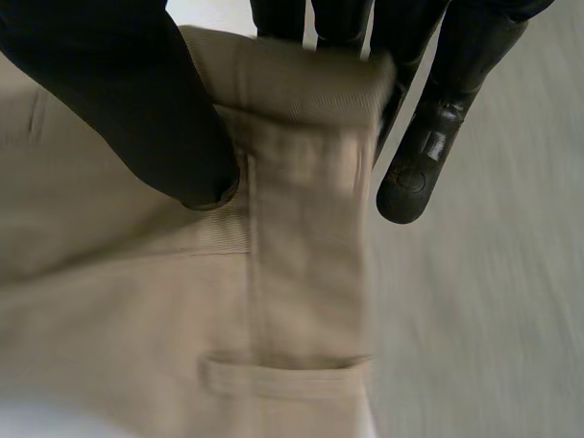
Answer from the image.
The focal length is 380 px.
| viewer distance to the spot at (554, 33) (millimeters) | 502 |
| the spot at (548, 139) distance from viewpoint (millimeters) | 510 |
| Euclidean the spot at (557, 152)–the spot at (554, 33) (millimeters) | 159 |
